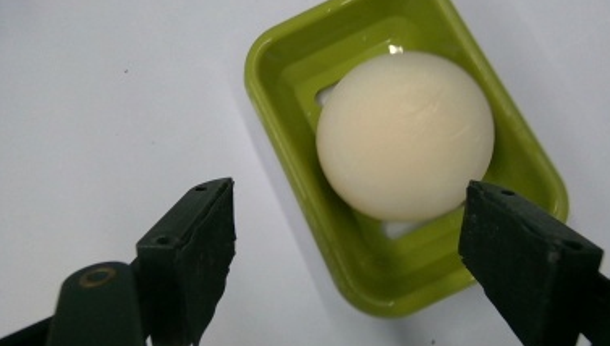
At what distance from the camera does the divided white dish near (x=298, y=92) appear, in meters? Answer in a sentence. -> I can't answer that: there isn't a divided white dish in the photo.
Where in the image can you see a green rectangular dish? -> (x=295, y=54)
